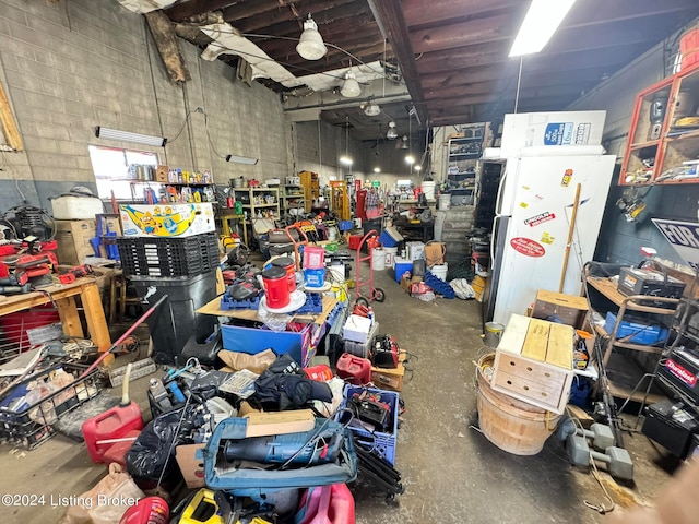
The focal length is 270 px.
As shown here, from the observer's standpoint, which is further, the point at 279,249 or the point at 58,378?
the point at 279,249

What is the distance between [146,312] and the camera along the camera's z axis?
239cm

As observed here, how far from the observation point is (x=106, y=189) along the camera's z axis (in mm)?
4566

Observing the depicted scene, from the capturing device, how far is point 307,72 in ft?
22.5

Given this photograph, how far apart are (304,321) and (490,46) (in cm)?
326

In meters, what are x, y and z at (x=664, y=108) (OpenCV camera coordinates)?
(2.49, -1.21, 2.12)

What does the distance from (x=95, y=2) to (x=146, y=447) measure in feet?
21.3

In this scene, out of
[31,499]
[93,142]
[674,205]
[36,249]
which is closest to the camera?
[31,499]

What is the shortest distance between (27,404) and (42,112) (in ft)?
13.4

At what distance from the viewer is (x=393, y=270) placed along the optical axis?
598cm

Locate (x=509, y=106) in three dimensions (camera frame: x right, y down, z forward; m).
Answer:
(2.97, -2.89, 5.00)

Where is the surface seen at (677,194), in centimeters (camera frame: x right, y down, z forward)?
(270, -55, 221)

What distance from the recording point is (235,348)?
2314 mm

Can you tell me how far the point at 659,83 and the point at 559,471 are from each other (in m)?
2.93

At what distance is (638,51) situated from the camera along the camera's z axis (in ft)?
9.19

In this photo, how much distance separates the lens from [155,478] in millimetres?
1462

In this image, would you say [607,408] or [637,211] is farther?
[637,211]

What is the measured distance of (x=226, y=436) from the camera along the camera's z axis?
1222 millimetres

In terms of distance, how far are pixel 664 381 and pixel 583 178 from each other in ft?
6.44

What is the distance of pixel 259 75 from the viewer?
697 centimetres

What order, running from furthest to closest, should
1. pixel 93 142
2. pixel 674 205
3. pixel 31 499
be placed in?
pixel 93 142, pixel 674 205, pixel 31 499

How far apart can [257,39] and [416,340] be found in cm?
668

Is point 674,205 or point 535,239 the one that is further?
point 535,239
